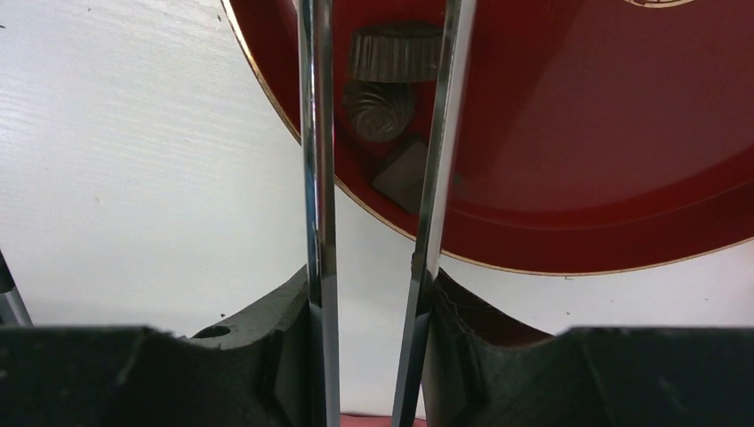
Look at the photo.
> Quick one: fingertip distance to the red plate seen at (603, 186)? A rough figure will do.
12 centimeters.
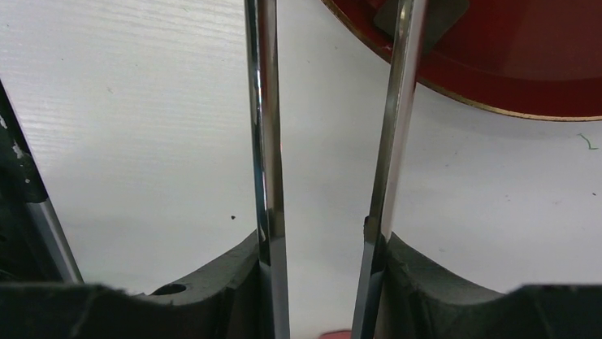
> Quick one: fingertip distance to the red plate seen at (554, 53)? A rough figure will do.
13 centimeters.
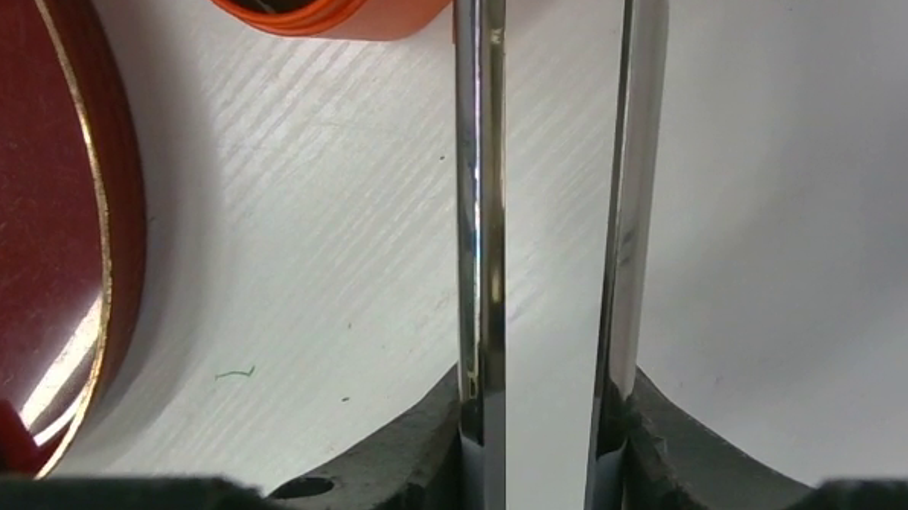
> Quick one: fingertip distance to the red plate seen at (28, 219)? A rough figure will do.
19 centimeters.
